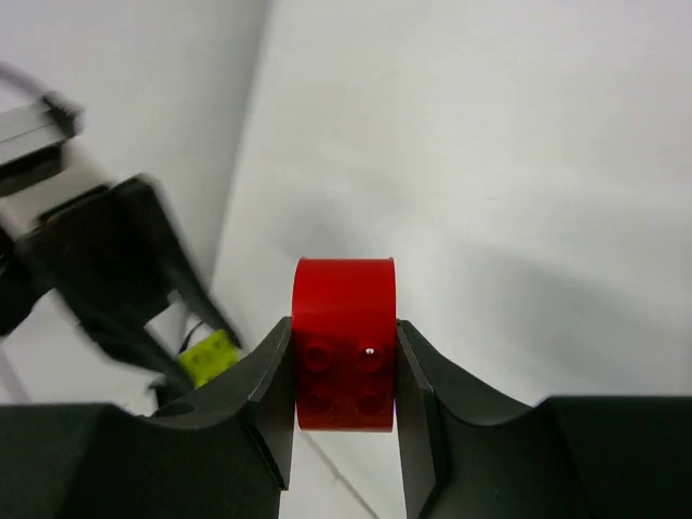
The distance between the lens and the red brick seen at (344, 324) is 0.129 m.
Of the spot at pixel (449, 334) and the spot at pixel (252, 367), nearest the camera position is the spot at pixel (252, 367).
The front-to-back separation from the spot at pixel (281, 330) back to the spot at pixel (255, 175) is 0.615 m.
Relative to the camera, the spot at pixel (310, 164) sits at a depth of 0.620 m.
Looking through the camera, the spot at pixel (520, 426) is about 0.042 m away.
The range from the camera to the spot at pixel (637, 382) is 0.300 m.
